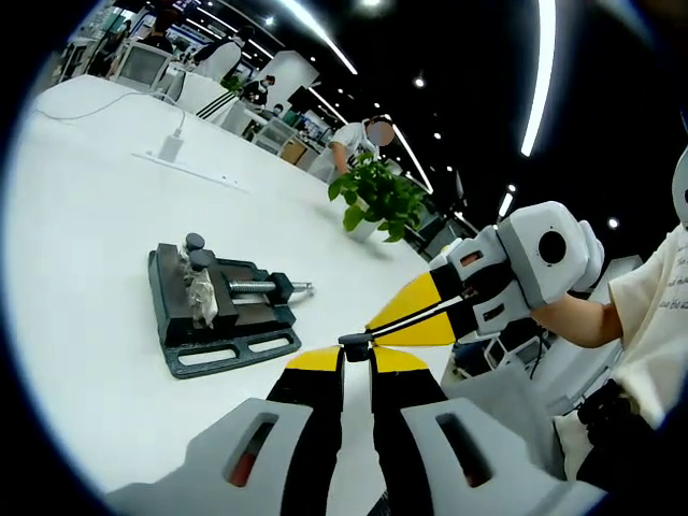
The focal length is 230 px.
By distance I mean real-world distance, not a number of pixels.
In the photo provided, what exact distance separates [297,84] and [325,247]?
6044 millimetres

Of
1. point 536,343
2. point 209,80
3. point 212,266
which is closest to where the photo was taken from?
point 212,266

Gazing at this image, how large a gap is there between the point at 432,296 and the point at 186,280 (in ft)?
0.57

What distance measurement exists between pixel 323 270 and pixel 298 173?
829 mm

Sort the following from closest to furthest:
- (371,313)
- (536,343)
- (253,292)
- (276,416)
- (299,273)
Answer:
(276,416) → (253,292) → (299,273) → (371,313) → (536,343)

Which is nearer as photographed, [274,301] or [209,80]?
[274,301]

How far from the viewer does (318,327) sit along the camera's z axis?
0.29 metres

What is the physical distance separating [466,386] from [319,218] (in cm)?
59.8

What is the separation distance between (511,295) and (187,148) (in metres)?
0.64

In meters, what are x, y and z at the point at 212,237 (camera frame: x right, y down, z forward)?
(-0.189, -0.020, 0.269)

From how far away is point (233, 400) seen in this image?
13.2cm

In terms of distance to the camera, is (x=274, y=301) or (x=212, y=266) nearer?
(x=212, y=266)

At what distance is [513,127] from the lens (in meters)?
2.45

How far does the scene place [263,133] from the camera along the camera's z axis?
9.145 feet

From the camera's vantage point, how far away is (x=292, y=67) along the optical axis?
4.24 metres

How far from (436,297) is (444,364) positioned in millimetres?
440

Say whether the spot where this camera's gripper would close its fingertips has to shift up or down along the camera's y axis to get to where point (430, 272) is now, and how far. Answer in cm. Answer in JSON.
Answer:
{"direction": "up", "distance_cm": 4.6}

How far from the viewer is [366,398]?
0.23 meters

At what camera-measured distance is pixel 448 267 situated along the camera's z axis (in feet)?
0.45

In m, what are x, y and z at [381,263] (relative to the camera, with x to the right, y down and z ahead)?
(0.101, 0.041, 0.779)

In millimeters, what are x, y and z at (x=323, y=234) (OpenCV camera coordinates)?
(-76, -45, 603)

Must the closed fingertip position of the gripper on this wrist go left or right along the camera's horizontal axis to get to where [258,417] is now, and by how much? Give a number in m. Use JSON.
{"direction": "left", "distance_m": 0.031}

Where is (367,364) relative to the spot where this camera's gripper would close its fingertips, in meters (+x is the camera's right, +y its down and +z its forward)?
(0.018, 0.096, 0.170)

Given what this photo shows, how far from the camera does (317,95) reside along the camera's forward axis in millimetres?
5160

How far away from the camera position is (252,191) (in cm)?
49.1

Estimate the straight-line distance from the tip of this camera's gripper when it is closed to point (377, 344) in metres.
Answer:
0.01

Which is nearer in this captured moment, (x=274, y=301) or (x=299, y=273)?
(x=274, y=301)
